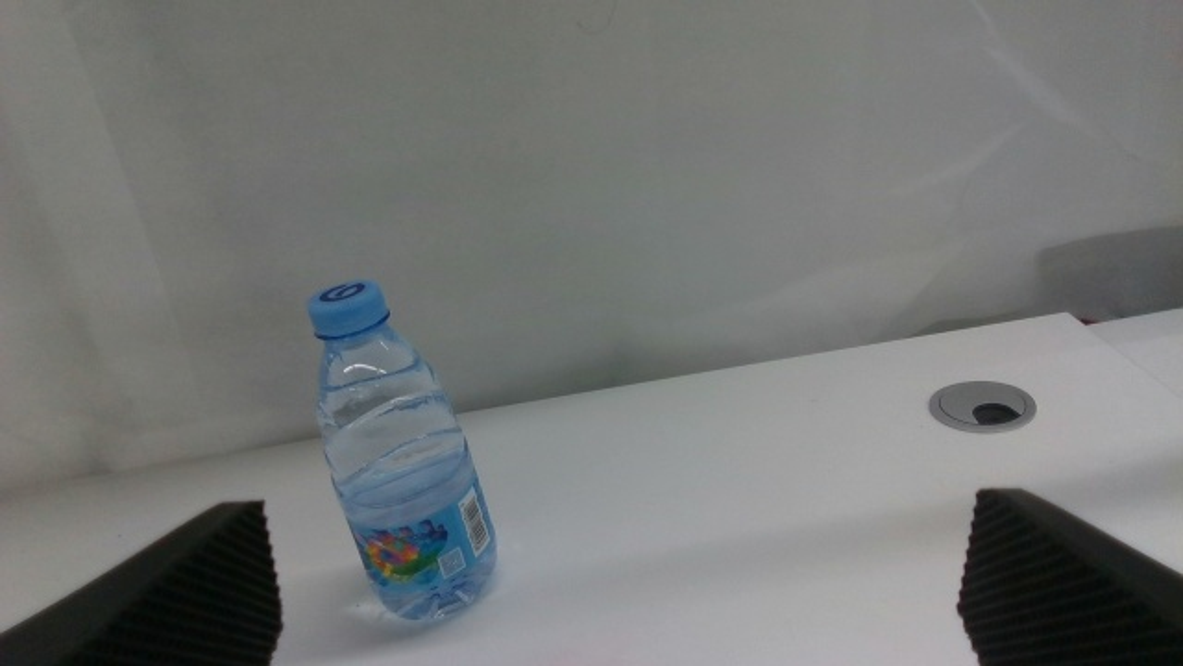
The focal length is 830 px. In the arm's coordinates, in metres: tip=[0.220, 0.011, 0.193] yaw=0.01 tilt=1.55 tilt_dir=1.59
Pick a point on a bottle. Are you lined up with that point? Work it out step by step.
Bottle: at (396, 444)
Spot straight below the gripper: below the image
Gap right in the image ≈ -0.110 m
Gap up in the image ≈ 0.226 m
Image right, in the arm's axes = (cos(yaw), sin(yaw)) = (cos(0.01), sin(0.01)) = (1.000, 0.010)
Image up, in the arm's axes = (-sin(yaw), cos(yaw)) = (-0.010, 1.000)
Move = gap right × image right + gap up × image up = -0.110 × (1.000, 0.010) + 0.226 × (-0.010, 1.000) = (-0.112, 0.225) m
Target = tip + move = (0.220, 0.011) + (-0.112, 0.225) = (0.108, 0.236) m
Length of the move = √((-0.112)² + 0.225²) = 0.251 m
Lined up (within 0.02 m)? 0.251 ≥ 0.02, so no
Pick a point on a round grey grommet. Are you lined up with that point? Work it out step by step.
Round grey grommet: at (975, 406)
Spot straight below the gripper: below the image
Gap right in the image ≈ 0.189 m
Gap up in the image ≈ 0.348 m
Image right, in the arm's axes = (cos(yaw), sin(yaw)) = (cos(0.01), sin(0.01)) = (1.000, 0.010)
Image up, in the arm's axes = (-sin(yaw), cos(yaw)) = (-0.010, 1.000)
Move = gap right × image right + gap up × image up = 0.189 × (1.000, 0.010) + 0.348 × (-0.010, 1.000) = (0.186, 0.350) m
Target = tip + move = (0.220, 0.011) + (0.186, 0.350) = (0.406, 0.361) m
Length of the move = √(0.186² + 0.350²) = 0.396 m
Lined up (within 0.02 m)? 0.396 ≥ 0.02, so no
